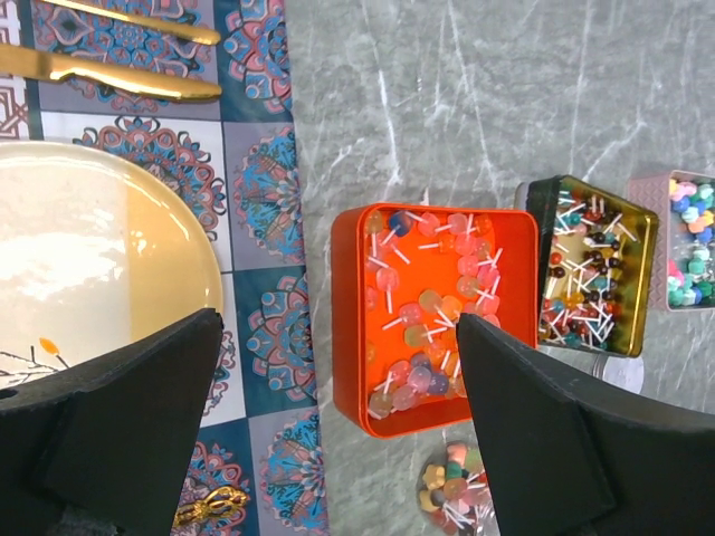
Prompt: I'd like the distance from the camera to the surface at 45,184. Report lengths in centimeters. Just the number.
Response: 27.8

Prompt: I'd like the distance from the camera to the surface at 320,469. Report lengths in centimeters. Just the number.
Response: 36.7

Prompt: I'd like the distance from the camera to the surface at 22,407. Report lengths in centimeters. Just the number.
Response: 6.7

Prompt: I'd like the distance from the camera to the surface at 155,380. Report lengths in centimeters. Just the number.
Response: 10.2

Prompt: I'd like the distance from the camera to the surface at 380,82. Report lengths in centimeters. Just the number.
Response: 39.4

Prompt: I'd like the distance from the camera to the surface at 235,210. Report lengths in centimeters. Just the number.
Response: 33.9

